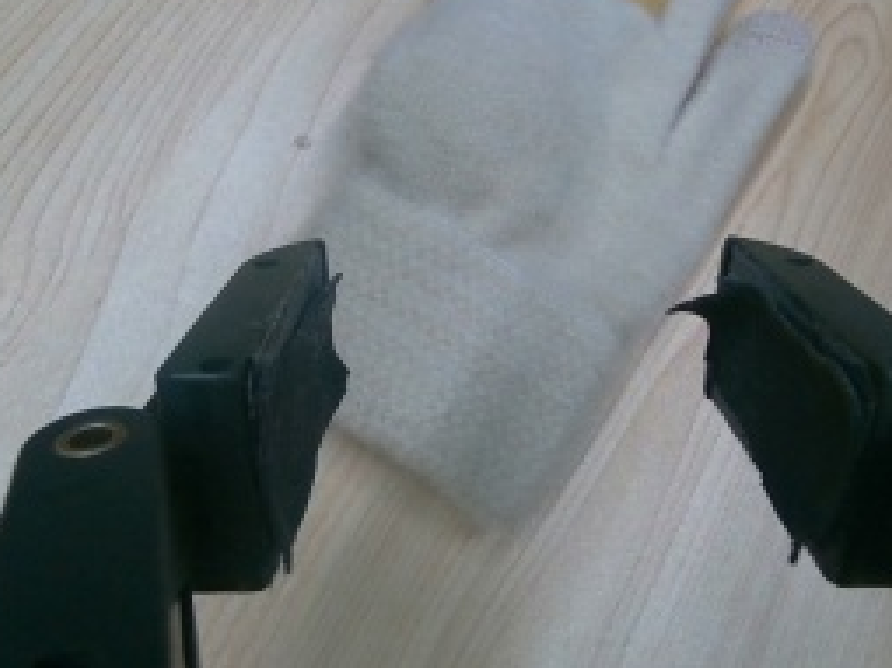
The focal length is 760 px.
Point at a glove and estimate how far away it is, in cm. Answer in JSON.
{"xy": [550, 131], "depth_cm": 18.3}
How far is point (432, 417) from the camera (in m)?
0.16
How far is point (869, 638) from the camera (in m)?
0.17
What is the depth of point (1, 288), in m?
0.17
